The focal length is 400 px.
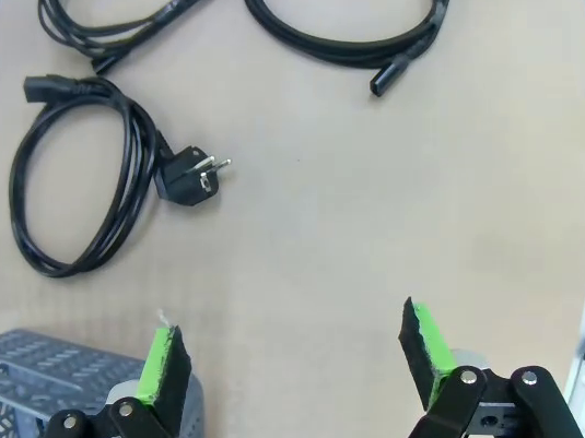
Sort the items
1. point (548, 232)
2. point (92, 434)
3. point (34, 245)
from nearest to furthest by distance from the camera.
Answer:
point (92, 434) → point (548, 232) → point (34, 245)

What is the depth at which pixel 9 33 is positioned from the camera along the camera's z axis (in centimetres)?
29.4

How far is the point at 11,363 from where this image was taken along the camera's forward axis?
219 millimetres

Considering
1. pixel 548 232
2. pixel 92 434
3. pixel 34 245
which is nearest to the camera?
pixel 92 434

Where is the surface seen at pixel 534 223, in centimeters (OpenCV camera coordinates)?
(18.7, 0.3, 26.9)

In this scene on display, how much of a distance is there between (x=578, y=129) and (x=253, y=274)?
292 millimetres

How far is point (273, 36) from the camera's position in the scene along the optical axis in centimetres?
27.9

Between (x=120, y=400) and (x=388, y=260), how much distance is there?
0.710ft

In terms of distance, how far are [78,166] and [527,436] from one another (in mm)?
331

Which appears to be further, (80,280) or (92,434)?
(80,280)

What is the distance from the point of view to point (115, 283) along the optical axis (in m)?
0.29

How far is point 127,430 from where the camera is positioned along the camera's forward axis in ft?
0.27

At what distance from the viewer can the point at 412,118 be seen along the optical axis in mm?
274

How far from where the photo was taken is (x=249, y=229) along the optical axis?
0.28 meters

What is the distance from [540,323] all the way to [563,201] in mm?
100

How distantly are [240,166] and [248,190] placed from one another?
1.9cm

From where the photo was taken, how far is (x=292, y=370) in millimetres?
280

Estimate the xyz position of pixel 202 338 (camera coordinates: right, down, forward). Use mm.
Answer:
(-68, 89, 284)

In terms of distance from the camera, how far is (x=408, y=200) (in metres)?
0.28

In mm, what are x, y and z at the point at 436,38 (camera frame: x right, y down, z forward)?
(111, -140, 272)

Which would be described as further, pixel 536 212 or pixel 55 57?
pixel 55 57

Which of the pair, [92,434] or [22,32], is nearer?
[92,434]

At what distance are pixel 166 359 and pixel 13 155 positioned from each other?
0.968ft
